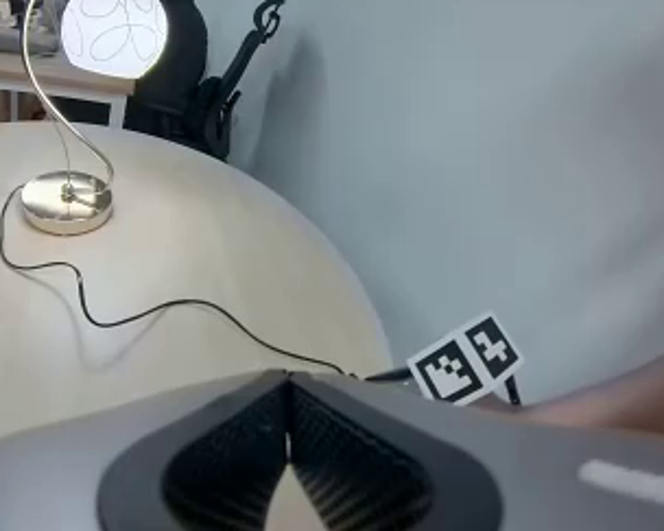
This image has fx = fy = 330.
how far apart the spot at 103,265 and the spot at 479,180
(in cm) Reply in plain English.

As the crow flies, the spot at 103,265 to the spot at 479,180 is 79.2 cm.

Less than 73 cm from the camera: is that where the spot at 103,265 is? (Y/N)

Y

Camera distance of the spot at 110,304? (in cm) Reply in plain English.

The spot at 110,304 is at a depth of 36.7 cm.

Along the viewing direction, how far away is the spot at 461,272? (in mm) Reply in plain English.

The distance between the lens and the spot at 461,272 is 809 mm.

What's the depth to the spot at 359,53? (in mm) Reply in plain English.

The depth of the spot at 359,53 is 1053 mm.

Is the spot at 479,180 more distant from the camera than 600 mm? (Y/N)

Y

